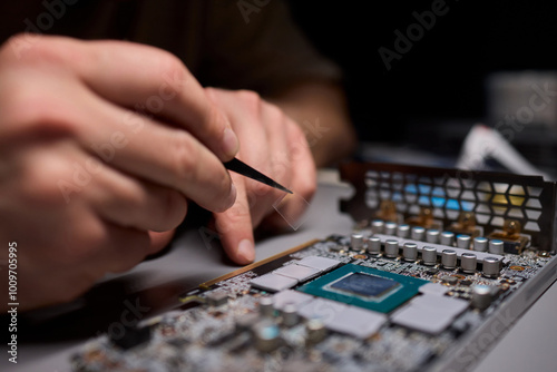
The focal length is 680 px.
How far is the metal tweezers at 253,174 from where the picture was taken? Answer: 0.253 m.
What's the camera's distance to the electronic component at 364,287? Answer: 0.237 m.
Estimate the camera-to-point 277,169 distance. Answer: 0.342 m.
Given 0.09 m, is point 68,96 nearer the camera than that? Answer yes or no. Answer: No.
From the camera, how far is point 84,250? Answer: 0.217 m.
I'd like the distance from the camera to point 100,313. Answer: 0.238 m.
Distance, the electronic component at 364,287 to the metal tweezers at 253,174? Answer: 0.058 m.
